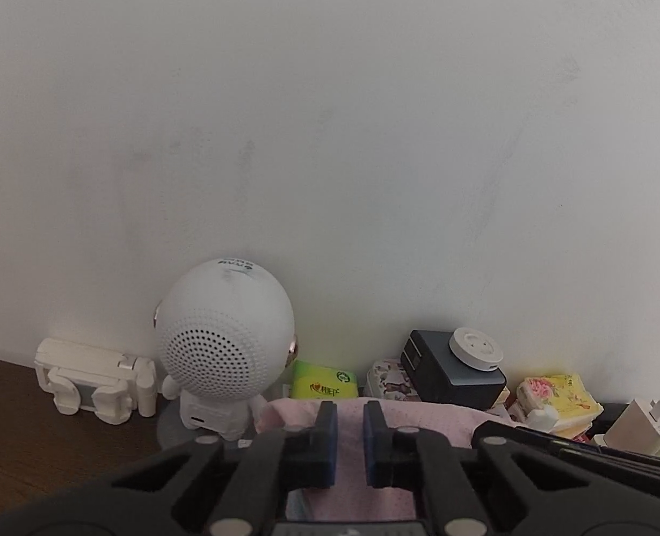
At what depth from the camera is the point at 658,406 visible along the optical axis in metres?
0.257

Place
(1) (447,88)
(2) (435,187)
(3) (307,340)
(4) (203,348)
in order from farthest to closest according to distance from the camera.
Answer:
(3) (307,340) > (2) (435,187) > (1) (447,88) > (4) (203,348)

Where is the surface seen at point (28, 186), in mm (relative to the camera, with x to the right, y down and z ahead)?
(-196, -61, 204)

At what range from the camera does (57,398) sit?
0.722 ft

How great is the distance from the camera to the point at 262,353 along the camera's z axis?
0.188 meters

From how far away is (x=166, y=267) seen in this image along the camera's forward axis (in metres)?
0.243

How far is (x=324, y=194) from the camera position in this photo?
9.32 inches

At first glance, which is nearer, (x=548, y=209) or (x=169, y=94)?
(x=169, y=94)

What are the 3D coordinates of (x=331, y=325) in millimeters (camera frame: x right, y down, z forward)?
(1, 40, 276)

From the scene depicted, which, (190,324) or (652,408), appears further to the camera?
(652,408)

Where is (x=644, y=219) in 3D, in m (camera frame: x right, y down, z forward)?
(0.266, -0.052, 0.263)

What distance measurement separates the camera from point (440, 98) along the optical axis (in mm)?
217

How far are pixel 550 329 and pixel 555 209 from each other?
0.361ft

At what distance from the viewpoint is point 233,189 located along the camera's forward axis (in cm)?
22.9

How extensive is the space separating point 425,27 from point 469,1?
0.035 metres

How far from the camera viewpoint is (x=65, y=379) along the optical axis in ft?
0.711

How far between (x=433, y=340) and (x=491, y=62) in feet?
0.623

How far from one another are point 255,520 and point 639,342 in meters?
0.436

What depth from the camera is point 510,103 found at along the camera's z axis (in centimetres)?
21.9

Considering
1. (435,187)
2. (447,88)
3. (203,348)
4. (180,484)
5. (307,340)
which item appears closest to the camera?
(180,484)

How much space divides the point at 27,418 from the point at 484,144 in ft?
1.162

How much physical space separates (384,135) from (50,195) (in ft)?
0.697

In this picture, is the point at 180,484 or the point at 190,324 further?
the point at 190,324
